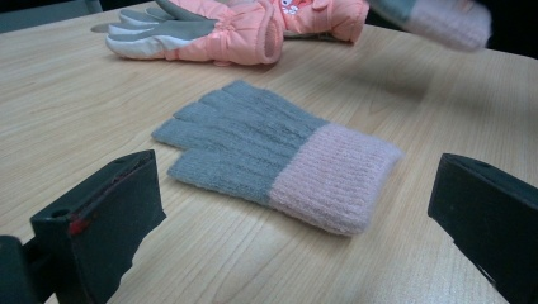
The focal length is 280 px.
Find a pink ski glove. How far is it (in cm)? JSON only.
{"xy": [216, 32], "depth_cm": 27.9}
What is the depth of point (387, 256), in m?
0.136
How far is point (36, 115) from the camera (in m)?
0.224
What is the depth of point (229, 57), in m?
0.282
